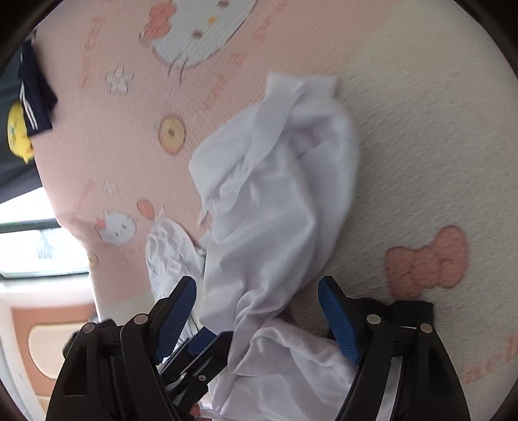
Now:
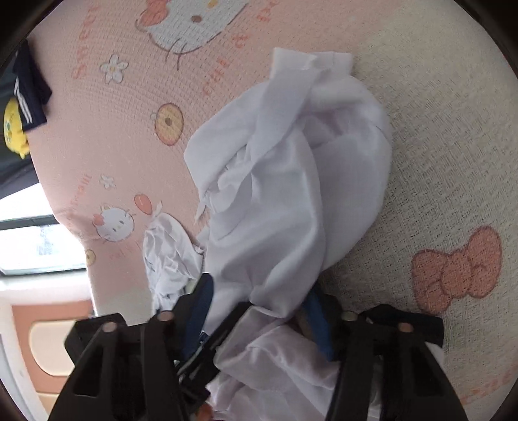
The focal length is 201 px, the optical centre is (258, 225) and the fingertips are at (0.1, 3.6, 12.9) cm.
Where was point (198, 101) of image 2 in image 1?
[200, 114]
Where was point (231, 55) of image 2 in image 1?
[230, 72]
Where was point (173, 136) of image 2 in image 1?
[175, 146]
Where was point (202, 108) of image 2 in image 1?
[203, 121]
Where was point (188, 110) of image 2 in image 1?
[190, 122]
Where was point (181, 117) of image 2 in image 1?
[183, 129]
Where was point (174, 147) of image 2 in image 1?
[177, 156]
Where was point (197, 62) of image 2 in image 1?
[198, 77]
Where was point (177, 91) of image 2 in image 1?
[180, 103]
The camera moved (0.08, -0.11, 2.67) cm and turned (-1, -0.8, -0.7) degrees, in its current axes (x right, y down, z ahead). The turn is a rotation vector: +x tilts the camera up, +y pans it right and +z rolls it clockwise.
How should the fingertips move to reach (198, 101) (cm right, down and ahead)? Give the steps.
Match in image 1: (200, 114)
Lens distortion: too large to triangulate
Depth ≈ 22.7 cm
Right of the camera ≈ -8.2 cm
Down from the camera ≈ -16.9 cm
From the fingertips = (right, down, depth) - fingertips = (-8.2, -16.9, 22.7) - (0.1, 3.6, 12.9) = (-8.3, -20.5, 9.8) cm
If I closed now, would that point be between the fingertips? no
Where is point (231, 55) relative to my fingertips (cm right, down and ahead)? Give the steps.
Match in image 1: (230, 72)
Lens distortion: too large to triangulate
Depth ≈ 17.7 cm
Right of the camera ≈ -3.3 cm
Down from the camera ≈ -20.7 cm
From the fingertips = (right, down, depth) - fingertips = (-3.3, -20.7, 17.7) - (0.1, 3.6, 12.9) = (-3.4, -24.3, 4.8) cm
If I closed now, would that point be between the fingertips? no
